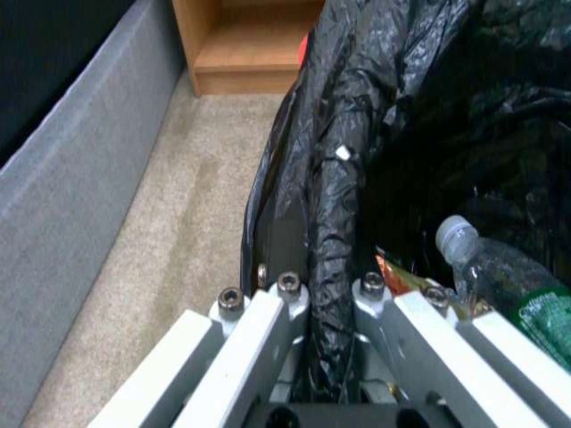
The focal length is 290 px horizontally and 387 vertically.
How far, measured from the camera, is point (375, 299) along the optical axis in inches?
3.77

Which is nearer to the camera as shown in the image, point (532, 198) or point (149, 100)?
point (532, 198)

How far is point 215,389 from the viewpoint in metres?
0.063

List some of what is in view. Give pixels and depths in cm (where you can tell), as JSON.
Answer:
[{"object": "small clear bottle", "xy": [506, 274]}, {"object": "bunched black plastic bag", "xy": [333, 196], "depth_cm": 10.6}]

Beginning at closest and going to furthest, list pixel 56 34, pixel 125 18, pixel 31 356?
pixel 31 356 < pixel 56 34 < pixel 125 18

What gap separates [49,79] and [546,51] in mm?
604

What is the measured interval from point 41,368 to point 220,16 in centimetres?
80.4

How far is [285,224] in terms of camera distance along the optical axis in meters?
0.113

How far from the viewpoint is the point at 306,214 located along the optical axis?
0.372 feet

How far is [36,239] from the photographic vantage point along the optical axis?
402 mm

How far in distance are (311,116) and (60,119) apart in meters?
0.499

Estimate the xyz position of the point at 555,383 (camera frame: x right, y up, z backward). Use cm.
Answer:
(6.0, -2.8, -6.5)

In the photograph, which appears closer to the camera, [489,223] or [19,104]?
[489,223]

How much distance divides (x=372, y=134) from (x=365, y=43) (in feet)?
0.099

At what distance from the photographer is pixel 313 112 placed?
127 mm

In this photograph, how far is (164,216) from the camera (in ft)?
1.892

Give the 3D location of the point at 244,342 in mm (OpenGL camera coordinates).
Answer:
(-11, -24, -74)

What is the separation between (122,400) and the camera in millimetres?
63
